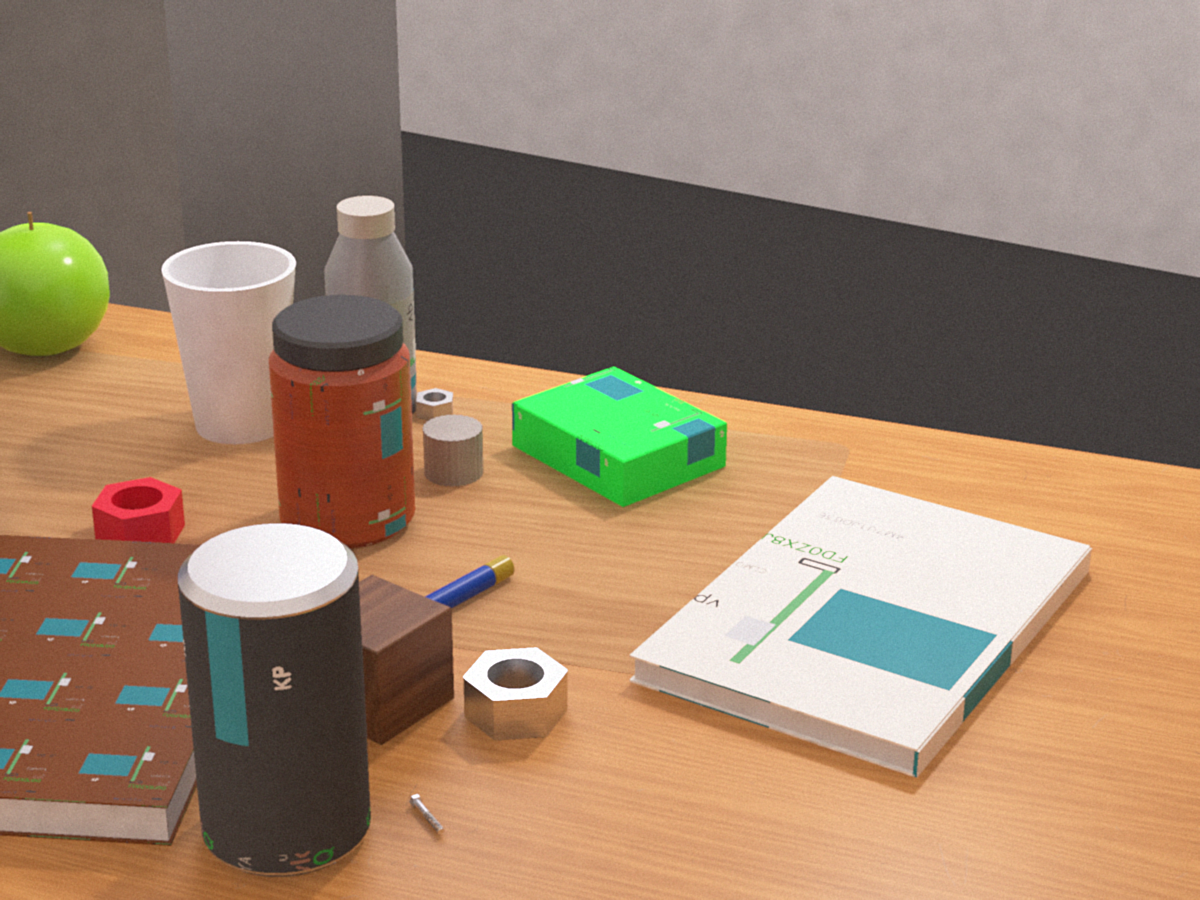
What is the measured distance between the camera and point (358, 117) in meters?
2.662

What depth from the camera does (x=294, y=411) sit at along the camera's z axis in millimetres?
1031

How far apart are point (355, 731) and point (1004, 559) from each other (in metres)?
0.353

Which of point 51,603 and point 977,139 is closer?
point 51,603

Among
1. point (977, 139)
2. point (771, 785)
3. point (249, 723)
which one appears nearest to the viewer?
point (249, 723)

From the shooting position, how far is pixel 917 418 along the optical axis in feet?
10.462

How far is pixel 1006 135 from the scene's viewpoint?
3.746 m

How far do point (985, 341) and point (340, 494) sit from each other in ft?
8.233

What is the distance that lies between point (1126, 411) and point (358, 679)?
2546 millimetres

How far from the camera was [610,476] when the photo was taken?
1.104 meters

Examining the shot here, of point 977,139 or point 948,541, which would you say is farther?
point 977,139

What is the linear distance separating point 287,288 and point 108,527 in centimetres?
16.4

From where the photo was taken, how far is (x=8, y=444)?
116.5 centimetres

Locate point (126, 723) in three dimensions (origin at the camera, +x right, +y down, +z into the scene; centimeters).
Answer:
(-19.4, 11.2, 89.6)

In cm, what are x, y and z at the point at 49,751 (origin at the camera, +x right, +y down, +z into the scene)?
(-22.1, 12.1, 87.8)

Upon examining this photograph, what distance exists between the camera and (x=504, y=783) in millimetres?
892

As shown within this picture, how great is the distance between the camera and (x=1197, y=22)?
138.35 inches
